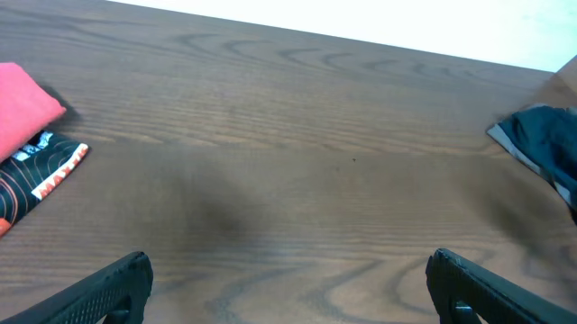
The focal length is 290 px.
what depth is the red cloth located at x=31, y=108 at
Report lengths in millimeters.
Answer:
318mm.
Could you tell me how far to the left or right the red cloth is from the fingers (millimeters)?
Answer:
Left: 285mm.
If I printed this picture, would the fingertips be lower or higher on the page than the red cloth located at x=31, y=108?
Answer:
Lower.
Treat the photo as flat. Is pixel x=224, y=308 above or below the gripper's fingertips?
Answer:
Below.
